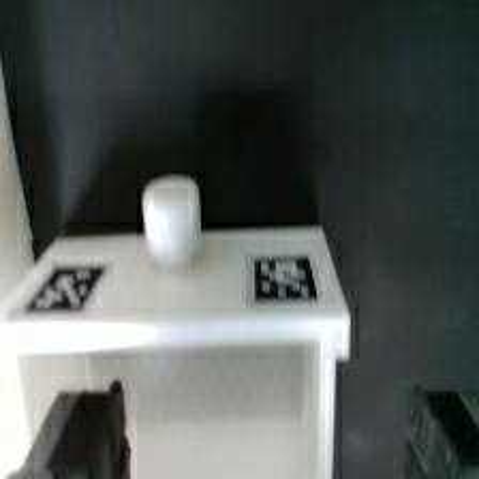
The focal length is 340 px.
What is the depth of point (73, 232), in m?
0.146
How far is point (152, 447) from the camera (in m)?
0.168
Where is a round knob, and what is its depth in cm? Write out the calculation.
Position in the image: (172, 217)
Edge pixels: (144, 220), (199, 220)
Size in pixels = 199 − 144 = 55 px
Physical size ≈ 1.9 cm
Depth = focal length × physical size ÷ size in pixels = 340 × 1.9 ÷ 55 = 11.7 cm
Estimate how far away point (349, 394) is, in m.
0.160
